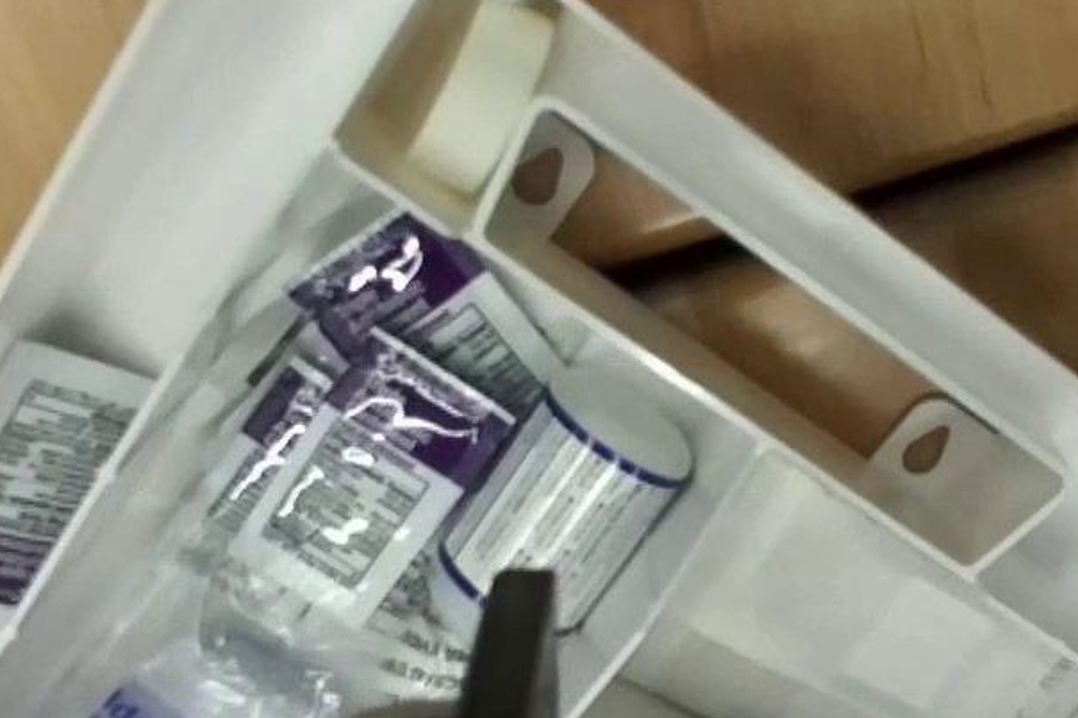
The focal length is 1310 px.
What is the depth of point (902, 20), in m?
0.242
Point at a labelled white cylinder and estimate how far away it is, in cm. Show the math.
Pixel: (593, 470)
Opposite edges: (492, 474), (623, 564)
Apparent span = sqrt((623 - 492)**2 + (564 - 474)**2) = 159 px
Real span ~ 3.0 cm
Depth = focal length * real span / apparent span = 1310 * 3.0 / 159 = 24.7 cm
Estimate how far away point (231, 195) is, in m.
0.243
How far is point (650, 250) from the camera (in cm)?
25.9
